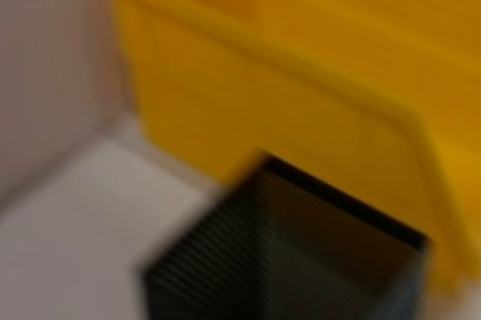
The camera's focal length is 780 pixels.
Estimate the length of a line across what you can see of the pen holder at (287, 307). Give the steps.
Physical size: about 9.3 cm
Edge pixels: (143, 283), (422, 283)
Size in pixels = 422 - 143 = 279 px
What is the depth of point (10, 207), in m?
0.412
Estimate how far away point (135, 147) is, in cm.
45.2
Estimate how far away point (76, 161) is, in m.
0.441
